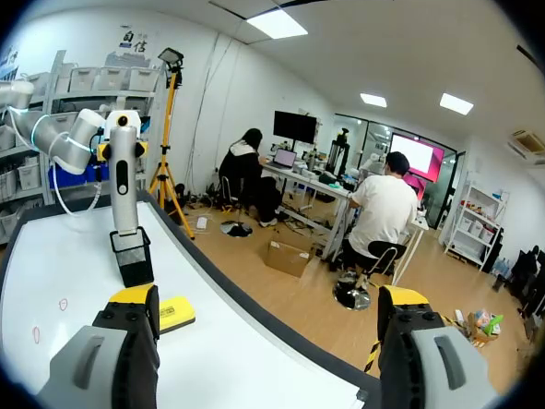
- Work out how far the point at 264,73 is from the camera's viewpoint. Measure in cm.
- Close to 299.3 cm.
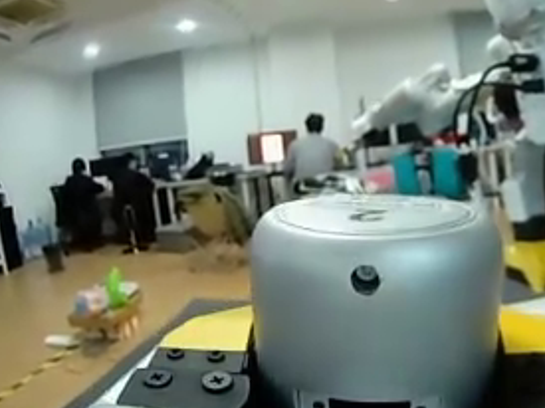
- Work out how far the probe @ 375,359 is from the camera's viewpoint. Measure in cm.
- Close to 6.9 cm.
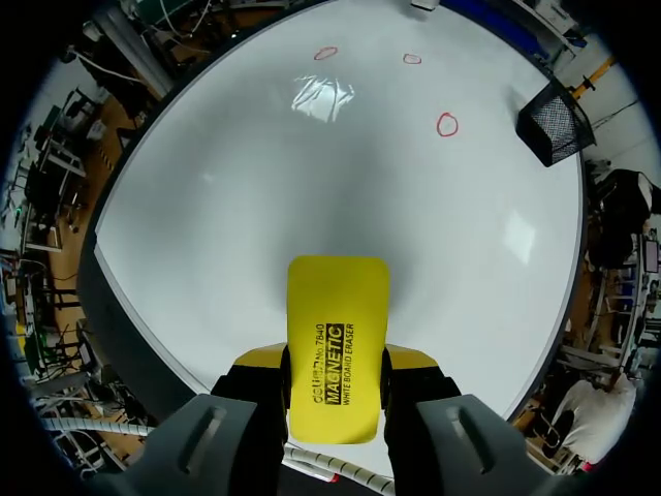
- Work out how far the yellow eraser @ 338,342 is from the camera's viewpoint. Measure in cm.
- Close to 9.0 cm.
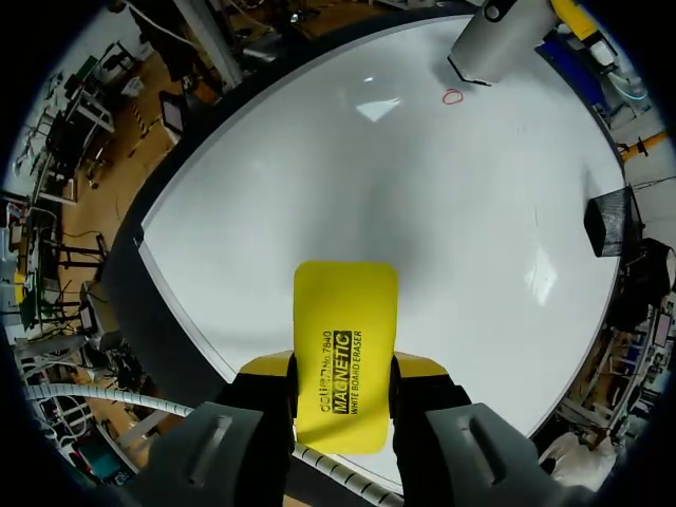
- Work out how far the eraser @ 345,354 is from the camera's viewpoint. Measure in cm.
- Close to 8.7 cm.
